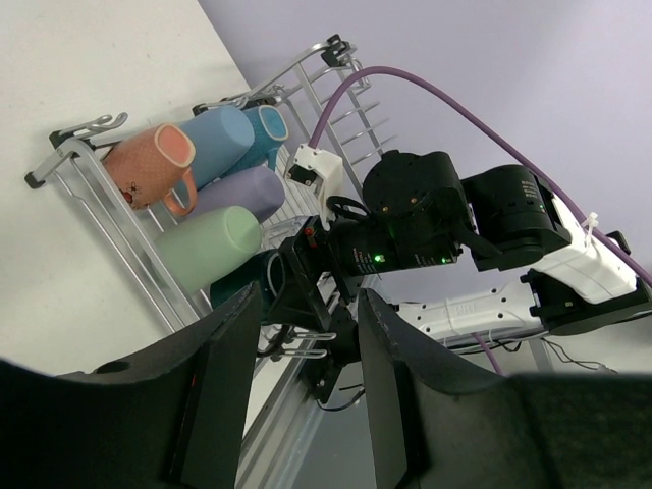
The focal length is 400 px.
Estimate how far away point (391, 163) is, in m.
0.314
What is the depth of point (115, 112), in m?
0.506
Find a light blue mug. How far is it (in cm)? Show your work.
Pixel: (220, 132)
Edges: (202, 112), (230, 167)
Size in the image = sqrt((230 - 202)^2 + (167 - 112)^2) = 62 px
Physical size ≈ 6.7 cm
Depth = focal length * physical size / size in the image = 400 * 6.7 / 62 = 43.2 cm
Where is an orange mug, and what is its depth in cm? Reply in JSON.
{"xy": [146, 163], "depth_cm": 37.7}
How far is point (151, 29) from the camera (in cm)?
61.0
